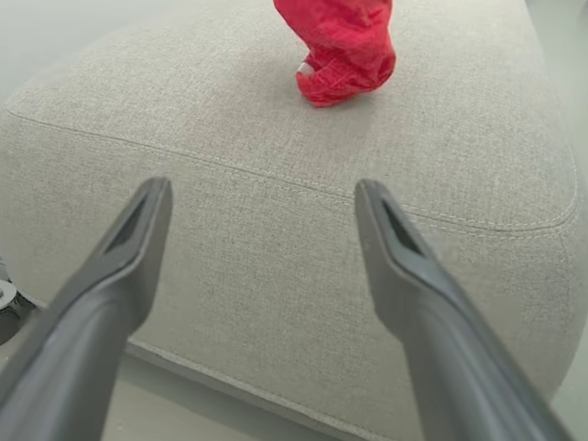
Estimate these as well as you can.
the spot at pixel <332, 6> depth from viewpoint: 30.6 centimetres
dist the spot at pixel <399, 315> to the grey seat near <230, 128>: 29.7 centimetres
